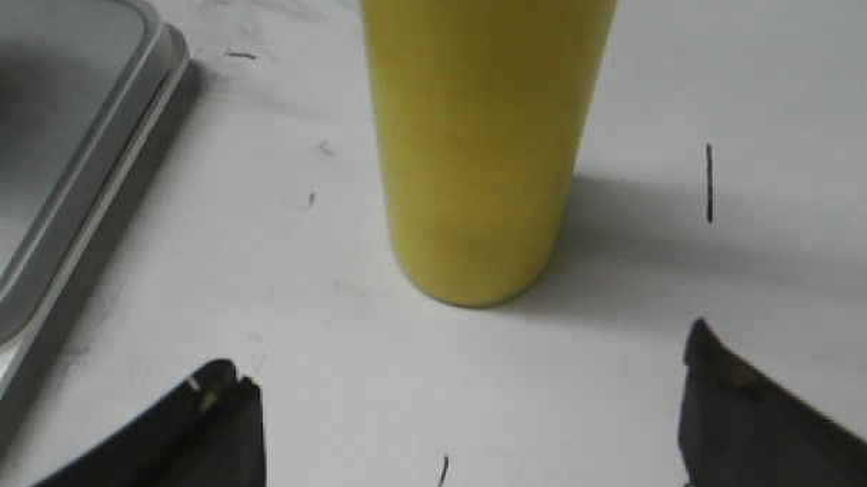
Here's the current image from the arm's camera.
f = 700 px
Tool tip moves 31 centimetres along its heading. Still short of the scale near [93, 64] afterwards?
no
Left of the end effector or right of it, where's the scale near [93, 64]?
Easy: left.
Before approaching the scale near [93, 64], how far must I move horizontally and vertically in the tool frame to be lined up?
Go 13.8 centimetres to the left and 2.9 centimetres up.
